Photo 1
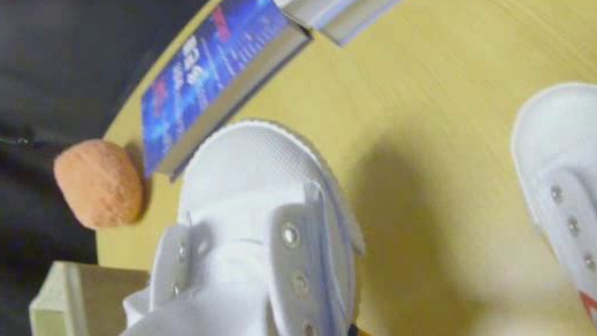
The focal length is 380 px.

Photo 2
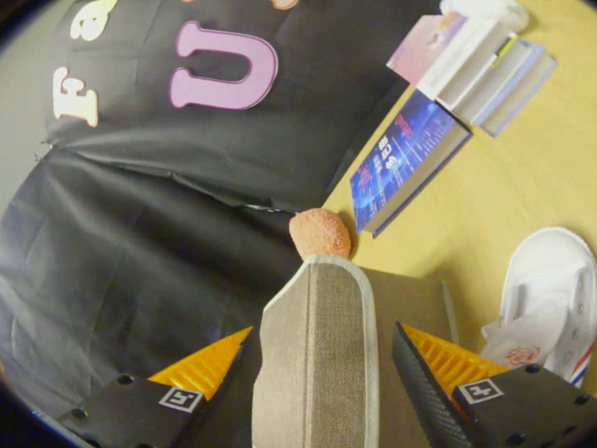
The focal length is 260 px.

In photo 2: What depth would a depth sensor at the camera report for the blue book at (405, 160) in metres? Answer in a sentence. The camera sees the blue book at (405, 160) at a depth of 0.365 metres.
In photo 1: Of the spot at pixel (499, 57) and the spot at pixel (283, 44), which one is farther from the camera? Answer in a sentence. When the spot at pixel (283, 44) and the spot at pixel (499, 57) are compared by camera distance, the farther is the spot at pixel (283, 44).
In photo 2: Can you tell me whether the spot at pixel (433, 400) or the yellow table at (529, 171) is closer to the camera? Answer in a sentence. Measured from the camera, the closer of the spot at pixel (433, 400) and the yellow table at (529, 171) is the spot at pixel (433, 400).
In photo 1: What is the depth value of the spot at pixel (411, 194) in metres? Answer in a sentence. The spot at pixel (411, 194) appears at a camera distance of 0.250 metres.
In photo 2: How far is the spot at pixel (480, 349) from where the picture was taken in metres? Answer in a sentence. Relative to the camera, the spot at pixel (480, 349) sits at a depth of 0.191 metres.
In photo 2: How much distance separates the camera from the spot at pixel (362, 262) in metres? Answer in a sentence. Measured from the camera, the spot at pixel (362, 262) is 0.485 metres away.
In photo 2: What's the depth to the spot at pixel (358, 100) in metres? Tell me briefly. The depth of the spot at pixel (358, 100) is 0.626 metres.
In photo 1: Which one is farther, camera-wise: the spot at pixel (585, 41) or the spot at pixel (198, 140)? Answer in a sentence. Checking the spot at pixel (585, 41) against the spot at pixel (198, 140), the farther from the camera turns out to be the spot at pixel (198, 140).
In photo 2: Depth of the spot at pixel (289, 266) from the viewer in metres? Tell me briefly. The depth of the spot at pixel (289, 266) is 0.855 metres.
